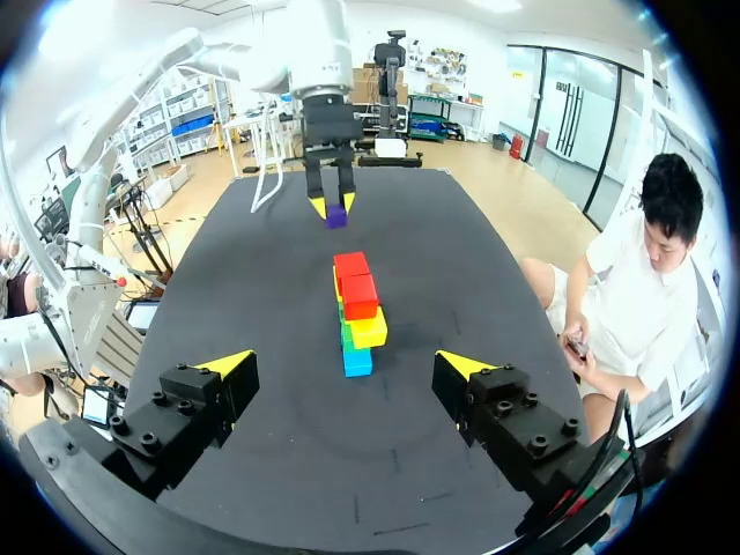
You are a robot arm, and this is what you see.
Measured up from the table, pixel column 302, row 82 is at 11.0 inches.
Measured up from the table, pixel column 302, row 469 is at 0.0 inches.
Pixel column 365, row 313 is 3.8 inches above the table.
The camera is 11.2 inches above the table.
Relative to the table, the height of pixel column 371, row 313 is 3.8 inches.
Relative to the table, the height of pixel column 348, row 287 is 4.5 inches.
